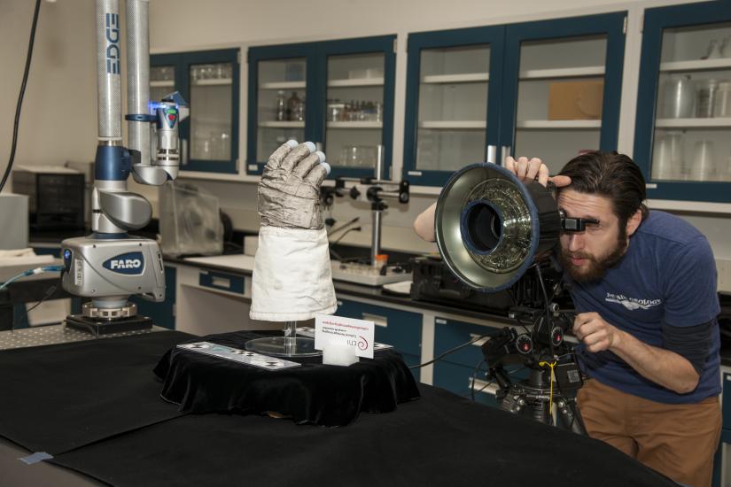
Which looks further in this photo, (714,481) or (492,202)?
(714,481)

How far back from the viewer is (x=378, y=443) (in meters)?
1.12

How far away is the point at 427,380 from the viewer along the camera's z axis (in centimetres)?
288

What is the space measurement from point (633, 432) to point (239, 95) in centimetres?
292

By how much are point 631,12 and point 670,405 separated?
159 centimetres

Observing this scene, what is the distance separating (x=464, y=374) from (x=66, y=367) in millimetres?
1652

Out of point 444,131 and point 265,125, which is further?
point 265,125

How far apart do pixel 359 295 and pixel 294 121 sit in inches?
49.1

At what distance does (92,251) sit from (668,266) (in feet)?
4.59

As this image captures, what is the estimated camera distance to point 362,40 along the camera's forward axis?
134 inches

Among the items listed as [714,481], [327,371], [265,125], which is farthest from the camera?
[265,125]

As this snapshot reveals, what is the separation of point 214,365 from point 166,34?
4.33 meters

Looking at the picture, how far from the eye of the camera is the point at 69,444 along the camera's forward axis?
108 cm

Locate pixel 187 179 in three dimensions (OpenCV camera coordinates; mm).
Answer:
(-1262, -455, 4812)

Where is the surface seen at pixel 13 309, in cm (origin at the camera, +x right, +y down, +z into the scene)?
(-110, 21, 213)

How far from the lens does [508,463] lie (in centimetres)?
106

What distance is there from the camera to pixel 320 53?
141 inches

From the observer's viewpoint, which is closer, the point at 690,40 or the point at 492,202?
the point at 492,202

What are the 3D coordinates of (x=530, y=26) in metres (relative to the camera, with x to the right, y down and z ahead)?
(0.70, -0.92, 2.88)

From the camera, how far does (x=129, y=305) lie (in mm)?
1823

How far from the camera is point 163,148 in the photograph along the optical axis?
1712 millimetres

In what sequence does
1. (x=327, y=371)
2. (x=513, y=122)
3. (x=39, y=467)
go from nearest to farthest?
(x=39, y=467) < (x=327, y=371) < (x=513, y=122)

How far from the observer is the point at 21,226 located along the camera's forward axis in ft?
9.72
